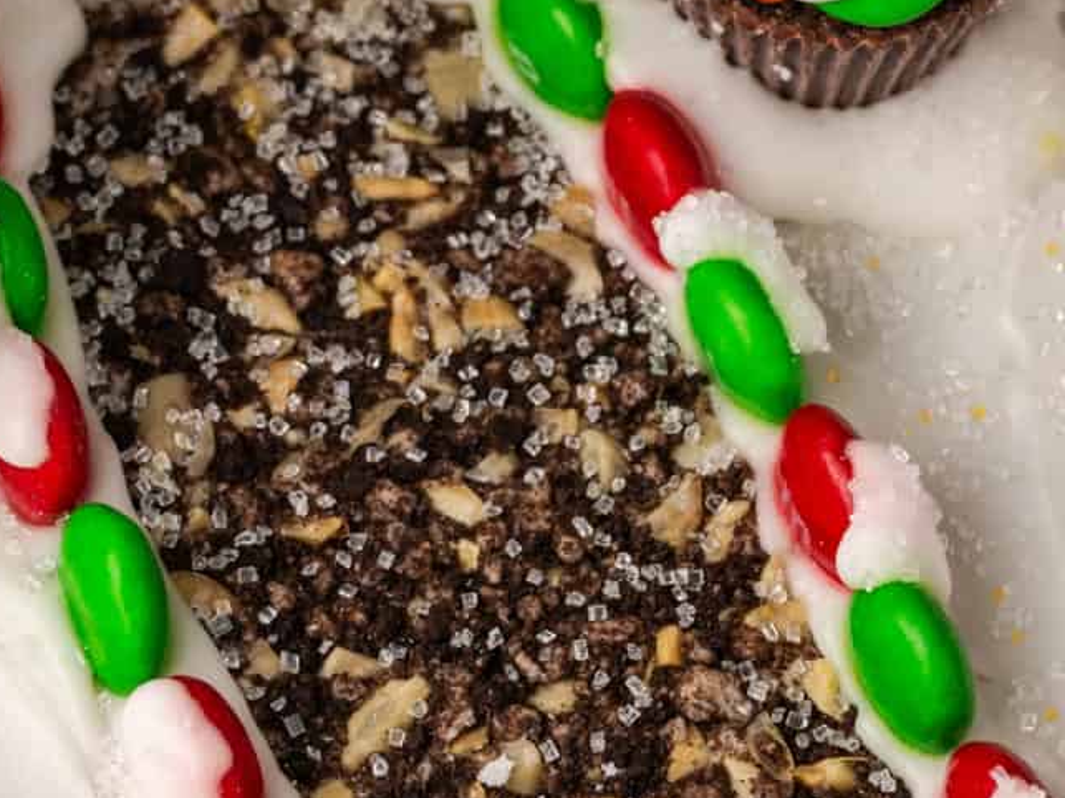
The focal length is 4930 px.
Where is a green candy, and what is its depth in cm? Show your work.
Position in the image: (115, 596)
Opposite edges: (91, 502), (134, 689)
Span in the image = √((134 - 91)² + (689 - 502)²) = 192 px
Real span ≈ 1.3 cm
Depth = focal length · real span / span in the image = 4930 · 1.3 / 192 = 33.4 cm
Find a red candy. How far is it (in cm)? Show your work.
Position in the image: (651, 164)
Opposite edges: (643, 88), (661, 267)
Span in the image = √((661 - 643)² + (267 - 88)²) = 180 px
Real span ≈ 1.3 cm
Depth = focal length · real span / span in the image = 4930 · 1.3 / 180 = 35.6 cm
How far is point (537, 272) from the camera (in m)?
0.364
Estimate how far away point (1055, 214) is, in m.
0.365
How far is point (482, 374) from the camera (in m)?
0.360
